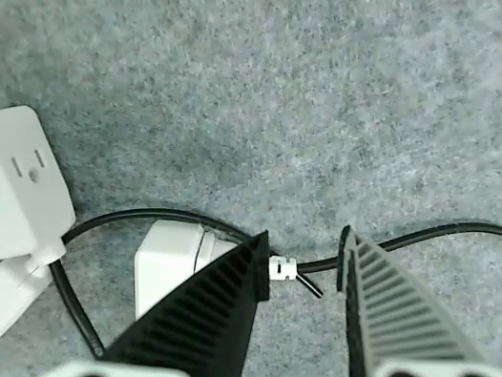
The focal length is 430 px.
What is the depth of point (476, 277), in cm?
17.8
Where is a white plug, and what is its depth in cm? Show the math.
Location: (30, 214)
Endpoints: (30, 108), (30, 254)
Size in pixels = 254 - 108 = 146 px
Actual size: about 5.2 cm
Distance = focal length * actual size / size in pixels = 430 * 5.2 / 146 = 15.3 cm
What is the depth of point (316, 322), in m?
0.191
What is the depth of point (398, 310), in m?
0.095
